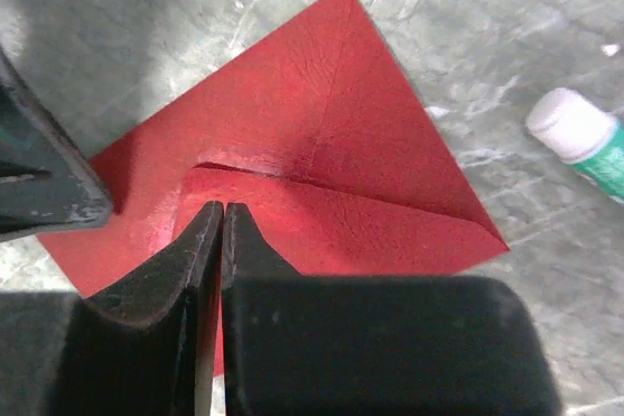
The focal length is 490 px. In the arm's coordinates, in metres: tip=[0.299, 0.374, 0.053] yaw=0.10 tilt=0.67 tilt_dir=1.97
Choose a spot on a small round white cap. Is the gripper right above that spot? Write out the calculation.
Small round white cap: pixel (566, 122)
Going straight down, the gripper lands at: (253, 176)
Error right in the image ≈ 0.099 m
Error up in the image ≈ 0.027 m
Image right, in the arm's axes = (cos(yaw), sin(yaw)) = (cos(0.10), sin(0.10)) = (0.995, 0.100)
Image up, in the arm's axes = (-sin(yaw), cos(yaw)) = (-0.100, 0.995)
Move = error right * image right + error up * image up = 0.099 * (0.995, 0.100) + 0.027 * (-0.100, 0.995) = (0.096, 0.037) m
Goal = tip + move = (0.299, 0.374) + (0.096, 0.037) = (0.395, 0.411) m
Length of the move = sqrt(0.096^2 + 0.037^2) = 0.103 m
Lined up (within 0.02 m)? 0.103 >= 0.02, so no
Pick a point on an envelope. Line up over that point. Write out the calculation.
Envelope: pixel (299, 136)
Going straight down, the gripper lands at: (253, 176)
Error right in the image ≈ 0.017 m
Error up in the image ≈ 0.016 m
Image right, in the arm's axes = (cos(yaw), sin(yaw)) = (cos(0.10), sin(0.10)) = (0.995, 0.100)
Image up, in the arm's axes = (-sin(yaw), cos(yaw)) = (-0.100, 0.995)
Move = error right * image right + error up * image up = 0.017 * (0.995, 0.100) + 0.016 * (-0.100, 0.995) = (0.015, 0.018) m
Goal = tip + move = (0.299, 0.374) + (0.015, 0.018) = (0.314, 0.392) m
Length of the move = sqrt(0.015^2 + 0.018^2) = 0.023 m
Lined up already (within 0.02 m)? 0.023 >= 0.02, so no
